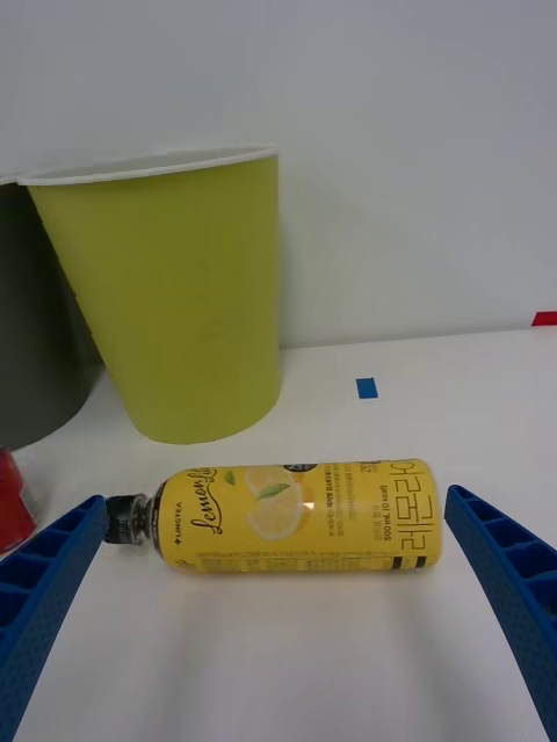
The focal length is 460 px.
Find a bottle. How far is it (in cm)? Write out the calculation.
Location: (360, 514)
Edge pixels: (270, 466), (274, 570)
Apparent size = sqrt((274 - 270)^2 + (570 - 466)^2) = 104 px
Physical size ≈ 6.0 cm
Depth = focal length * physical size / apparent size = 460 * 6.0 / 104 = 26.5 cm
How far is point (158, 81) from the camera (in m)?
0.415
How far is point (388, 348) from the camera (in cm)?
53.3
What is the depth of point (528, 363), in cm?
47.7
